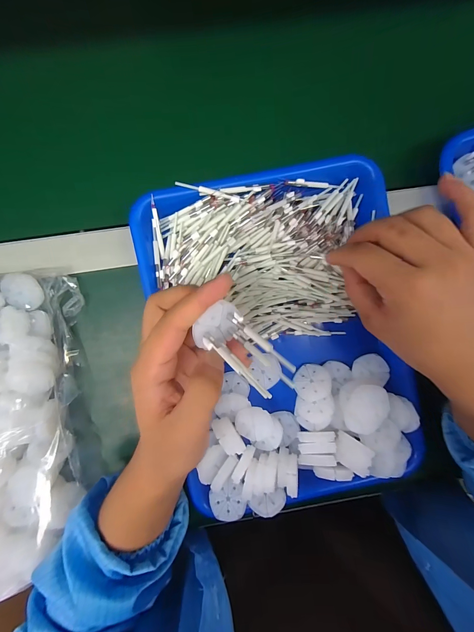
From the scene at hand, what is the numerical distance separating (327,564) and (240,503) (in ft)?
0.323

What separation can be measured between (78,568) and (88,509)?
0.039 m

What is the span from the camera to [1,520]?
26.8 cm

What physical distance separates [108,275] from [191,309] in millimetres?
157

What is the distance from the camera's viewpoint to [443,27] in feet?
1.471

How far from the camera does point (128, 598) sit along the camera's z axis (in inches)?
8.76

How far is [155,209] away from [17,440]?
0.245 metres

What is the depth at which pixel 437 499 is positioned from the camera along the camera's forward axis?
0.997 feet

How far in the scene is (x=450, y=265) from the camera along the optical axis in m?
0.190

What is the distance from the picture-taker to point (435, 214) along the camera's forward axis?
20.6cm

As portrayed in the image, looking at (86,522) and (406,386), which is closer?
(86,522)

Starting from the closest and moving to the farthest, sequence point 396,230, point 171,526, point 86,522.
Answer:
1. point 396,230
2. point 86,522
3. point 171,526

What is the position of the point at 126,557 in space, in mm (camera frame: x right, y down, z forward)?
(-92, 199, 233)

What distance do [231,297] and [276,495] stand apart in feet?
0.672

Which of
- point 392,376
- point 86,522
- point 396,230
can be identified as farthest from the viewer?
point 392,376

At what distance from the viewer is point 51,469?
0.892 ft

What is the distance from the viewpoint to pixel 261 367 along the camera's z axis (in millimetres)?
299

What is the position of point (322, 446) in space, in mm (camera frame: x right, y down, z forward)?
(86, 132, 284)

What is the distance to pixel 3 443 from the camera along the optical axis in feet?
0.809

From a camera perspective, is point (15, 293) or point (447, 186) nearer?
point (447, 186)

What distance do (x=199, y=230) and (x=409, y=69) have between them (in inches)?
22.01

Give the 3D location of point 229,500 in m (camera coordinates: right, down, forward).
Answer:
(-0.008, 0.188, 0.286)

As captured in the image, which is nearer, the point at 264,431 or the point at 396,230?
the point at 396,230
